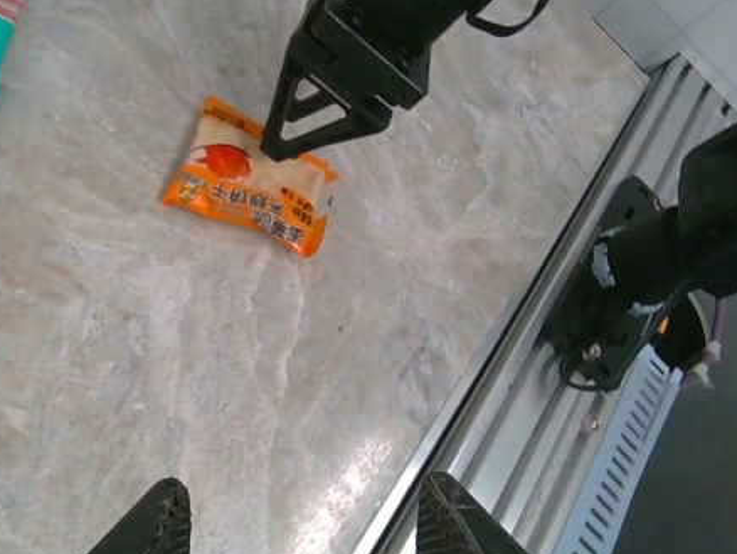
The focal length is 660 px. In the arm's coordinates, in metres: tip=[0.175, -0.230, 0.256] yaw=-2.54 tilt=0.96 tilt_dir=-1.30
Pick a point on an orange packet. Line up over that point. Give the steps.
Orange packet: at (227, 182)
Where the gripper would land: (76, 549)
Error right in the picture ~ 0.058 m
Error up in the picture ~ 0.200 m
Picture right, in the arm's axes = (cos(yaw), sin(yaw)) = (cos(-2.54), sin(-2.54)) = (-0.824, -0.566)
Picture up, in the arm's axes = (-sin(yaw), cos(yaw)) = (0.566, -0.824)
Move = error right * picture right + error up * picture up = 0.058 * (-0.824, -0.566) + 0.200 * (0.566, -0.824) = (0.065, -0.198) m
Target = tip + move = (0.175, -0.230) + (0.065, -0.198) = (0.240, -0.428) m
Length of the move = sqrt(0.065**2 + (-0.198)**2) = 0.208 m
Lined up to begin with (within 0.02 m)? 0.208 >= 0.02, so no
